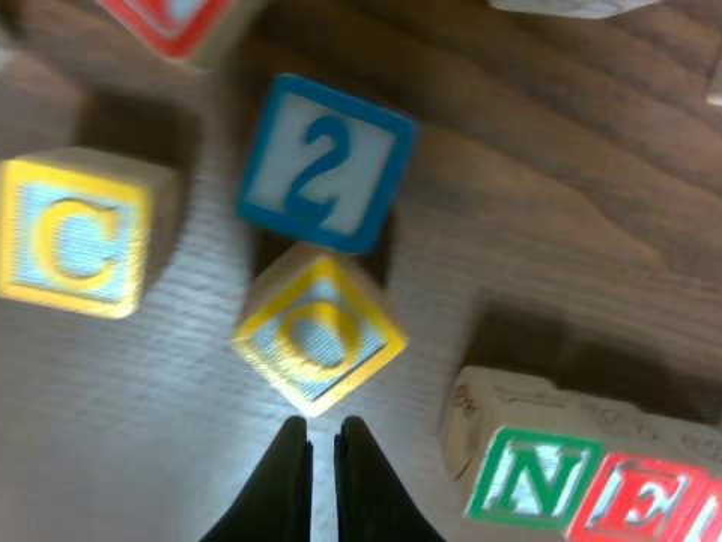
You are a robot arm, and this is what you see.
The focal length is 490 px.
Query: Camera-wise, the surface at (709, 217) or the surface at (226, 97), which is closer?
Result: The surface at (226, 97) is nearer the lens.
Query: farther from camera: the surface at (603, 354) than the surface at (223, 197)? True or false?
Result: True
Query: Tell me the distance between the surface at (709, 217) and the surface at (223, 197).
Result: Looks like 13.6 cm.
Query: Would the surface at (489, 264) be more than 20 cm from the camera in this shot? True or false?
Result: False
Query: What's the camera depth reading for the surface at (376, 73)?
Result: The depth is 12.2 cm.
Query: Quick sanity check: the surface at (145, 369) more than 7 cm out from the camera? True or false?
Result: True
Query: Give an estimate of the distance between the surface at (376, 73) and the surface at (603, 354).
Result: Best guess: 10.8 cm.
